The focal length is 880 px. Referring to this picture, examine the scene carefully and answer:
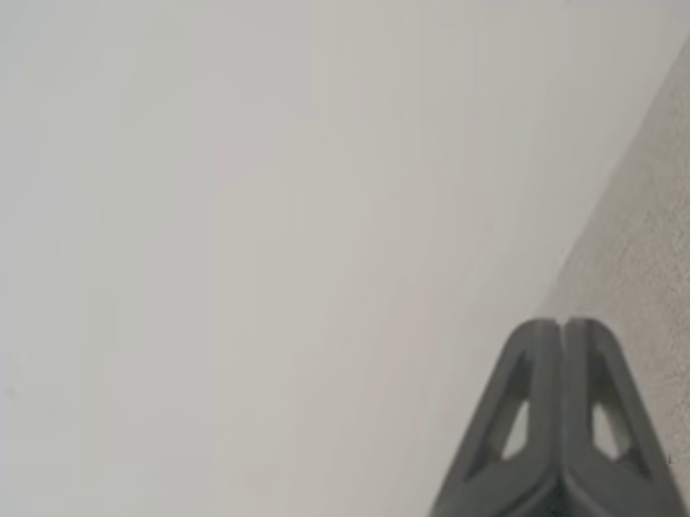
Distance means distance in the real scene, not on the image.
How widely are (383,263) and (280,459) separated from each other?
18.5 centimetres

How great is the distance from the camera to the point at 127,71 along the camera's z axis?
2.027 feet

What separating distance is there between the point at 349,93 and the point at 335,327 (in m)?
0.18

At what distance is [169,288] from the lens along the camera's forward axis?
26.79 inches

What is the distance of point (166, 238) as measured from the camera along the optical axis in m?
0.66

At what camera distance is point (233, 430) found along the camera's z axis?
28.73 inches

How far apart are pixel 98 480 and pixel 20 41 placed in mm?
348

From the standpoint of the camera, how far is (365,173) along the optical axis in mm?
636

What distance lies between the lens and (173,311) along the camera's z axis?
2.259ft

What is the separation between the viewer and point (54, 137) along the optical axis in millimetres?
633

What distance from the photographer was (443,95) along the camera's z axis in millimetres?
612

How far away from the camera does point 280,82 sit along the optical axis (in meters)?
0.61

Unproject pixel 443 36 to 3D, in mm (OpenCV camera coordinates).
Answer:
(67, -154, 601)

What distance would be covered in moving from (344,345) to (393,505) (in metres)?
0.16

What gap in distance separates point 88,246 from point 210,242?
8.2 cm

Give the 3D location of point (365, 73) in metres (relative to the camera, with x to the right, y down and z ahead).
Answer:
(0.014, -0.127, 0.609)

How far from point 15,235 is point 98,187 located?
0.219 feet

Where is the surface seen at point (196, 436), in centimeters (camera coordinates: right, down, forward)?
(-11.0, 13.7, 73.3)
